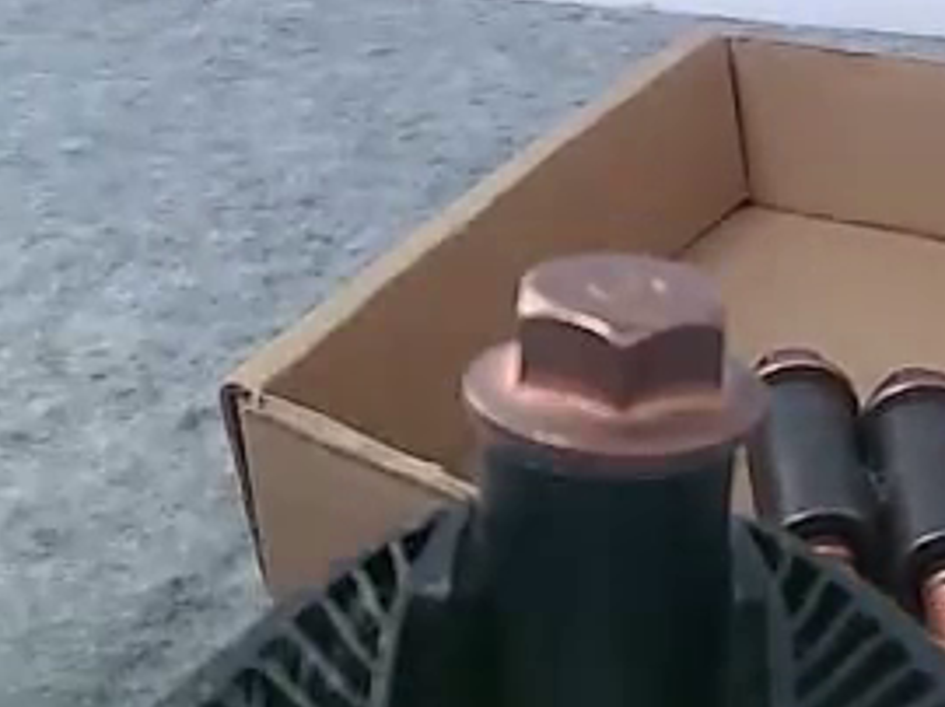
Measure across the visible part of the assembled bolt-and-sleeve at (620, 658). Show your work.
Actual size ≈ 1.7 cm
Edges: (488, 658), (722, 658)
Size in pixels = 722 - 488 = 234 px
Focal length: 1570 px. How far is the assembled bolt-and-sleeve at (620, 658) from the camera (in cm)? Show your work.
Distance = focal length * actual size / size in pixels = 1570 * 1.7 / 234 = 11.4 cm
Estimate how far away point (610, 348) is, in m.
0.104
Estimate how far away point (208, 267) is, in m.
0.336
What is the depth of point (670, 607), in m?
0.111
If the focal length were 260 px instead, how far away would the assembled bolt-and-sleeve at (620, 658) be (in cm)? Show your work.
Distance = focal length * actual size / size in pixels = 260 * 1.7 / 234 = 1.9 cm
